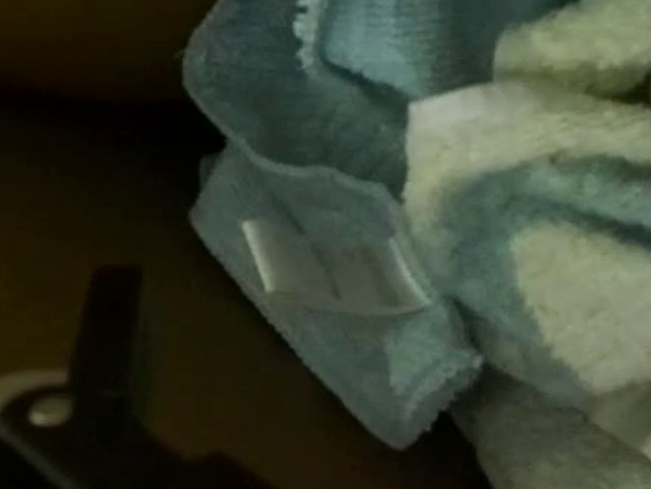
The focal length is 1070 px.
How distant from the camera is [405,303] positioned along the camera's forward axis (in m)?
0.226

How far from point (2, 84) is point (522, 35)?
146 mm

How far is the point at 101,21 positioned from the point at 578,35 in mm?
127

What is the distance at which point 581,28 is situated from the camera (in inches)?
7.74

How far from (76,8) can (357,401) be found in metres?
0.120

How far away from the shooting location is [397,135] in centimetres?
25.9

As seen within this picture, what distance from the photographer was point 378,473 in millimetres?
269

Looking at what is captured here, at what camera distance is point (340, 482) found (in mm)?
257

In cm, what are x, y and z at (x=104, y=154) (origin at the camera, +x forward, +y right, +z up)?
(30.0, -6.3, 2.6)

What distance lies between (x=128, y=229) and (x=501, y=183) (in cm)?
11.7

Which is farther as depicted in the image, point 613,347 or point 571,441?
point 571,441

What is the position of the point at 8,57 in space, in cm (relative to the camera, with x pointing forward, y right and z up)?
(26.9, -8.2, 4.8)

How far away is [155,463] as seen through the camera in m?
0.101

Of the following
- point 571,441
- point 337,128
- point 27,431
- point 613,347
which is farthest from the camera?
point 337,128

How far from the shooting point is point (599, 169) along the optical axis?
19.5cm

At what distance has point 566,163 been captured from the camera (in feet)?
0.644

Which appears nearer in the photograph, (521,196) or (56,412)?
(56,412)

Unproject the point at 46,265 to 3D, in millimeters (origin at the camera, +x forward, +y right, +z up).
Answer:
(250, -66, -5)

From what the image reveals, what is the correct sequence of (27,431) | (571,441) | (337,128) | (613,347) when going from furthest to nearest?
(337,128)
(571,441)
(613,347)
(27,431)

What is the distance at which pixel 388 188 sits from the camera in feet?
0.860

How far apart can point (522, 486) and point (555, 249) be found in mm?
73

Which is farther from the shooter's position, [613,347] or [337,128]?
[337,128]

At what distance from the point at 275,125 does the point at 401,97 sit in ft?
0.238
